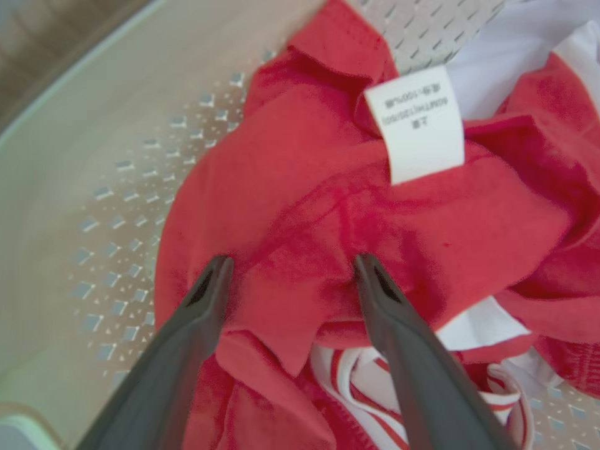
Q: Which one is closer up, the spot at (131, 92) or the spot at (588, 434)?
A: The spot at (131, 92).
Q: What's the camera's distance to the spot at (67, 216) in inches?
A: ~4.3 inches.
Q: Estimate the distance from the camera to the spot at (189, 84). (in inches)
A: ~4.5 inches.
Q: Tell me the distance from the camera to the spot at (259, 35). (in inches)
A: ~4.3 inches.
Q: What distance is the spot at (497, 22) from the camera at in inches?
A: ~5.8 inches.
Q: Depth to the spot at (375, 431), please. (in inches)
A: ~4.5 inches.
